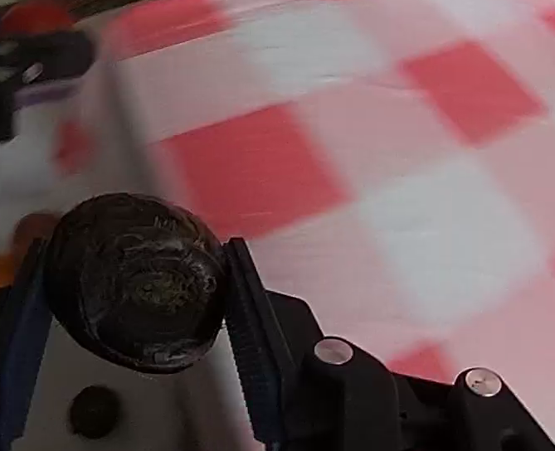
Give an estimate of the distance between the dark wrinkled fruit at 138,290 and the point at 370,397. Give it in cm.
5.2 cm.
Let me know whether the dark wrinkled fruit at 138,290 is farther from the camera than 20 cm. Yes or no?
No.
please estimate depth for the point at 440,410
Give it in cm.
8.1 cm.
